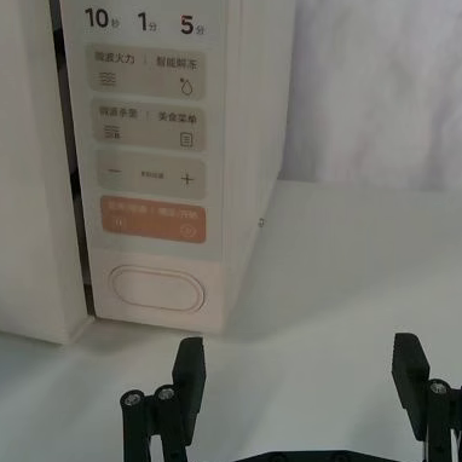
wide cream button position in the image - column 157, row 288
orange key pixel - column 154, row 218
